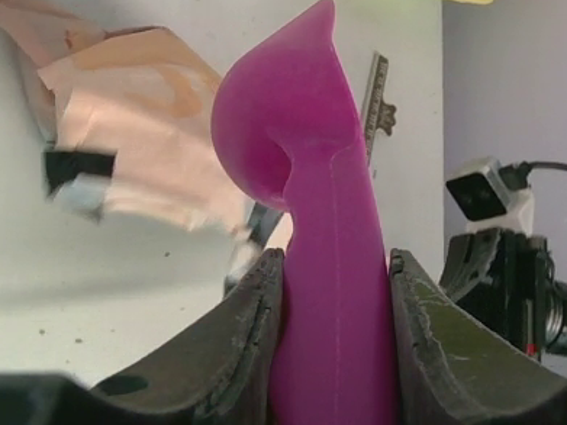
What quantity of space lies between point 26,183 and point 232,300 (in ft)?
1.013

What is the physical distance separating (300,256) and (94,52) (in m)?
0.275

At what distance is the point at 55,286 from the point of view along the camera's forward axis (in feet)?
1.312

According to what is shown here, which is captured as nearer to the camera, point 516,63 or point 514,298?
point 514,298

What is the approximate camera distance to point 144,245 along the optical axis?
0.454m

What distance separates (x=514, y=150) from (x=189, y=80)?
2.092ft

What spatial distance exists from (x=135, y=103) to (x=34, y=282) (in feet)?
0.406

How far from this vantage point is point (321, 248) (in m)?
0.140

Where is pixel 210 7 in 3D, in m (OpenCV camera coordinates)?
(-0.058, -0.166, 0.505)

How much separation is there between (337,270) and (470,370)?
0.060 metres

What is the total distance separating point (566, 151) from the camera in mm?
848

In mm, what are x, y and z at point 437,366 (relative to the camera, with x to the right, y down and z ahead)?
(19, 19, 78)

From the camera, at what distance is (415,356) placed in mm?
85

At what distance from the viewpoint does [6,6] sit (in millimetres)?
367

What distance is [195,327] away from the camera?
0.323 feet

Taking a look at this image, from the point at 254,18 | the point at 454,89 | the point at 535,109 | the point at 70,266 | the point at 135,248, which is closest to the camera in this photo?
the point at 70,266

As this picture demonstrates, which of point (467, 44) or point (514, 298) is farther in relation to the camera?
point (467, 44)

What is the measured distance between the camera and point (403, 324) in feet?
0.323

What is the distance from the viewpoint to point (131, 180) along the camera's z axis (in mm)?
361

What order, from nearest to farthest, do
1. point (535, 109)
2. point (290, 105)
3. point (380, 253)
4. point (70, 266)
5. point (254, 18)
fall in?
point (380, 253) → point (290, 105) → point (70, 266) → point (254, 18) → point (535, 109)

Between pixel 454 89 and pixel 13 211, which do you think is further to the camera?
pixel 454 89

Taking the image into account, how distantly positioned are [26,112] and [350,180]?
0.284 meters

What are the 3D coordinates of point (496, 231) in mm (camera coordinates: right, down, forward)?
(147, 13, 418)
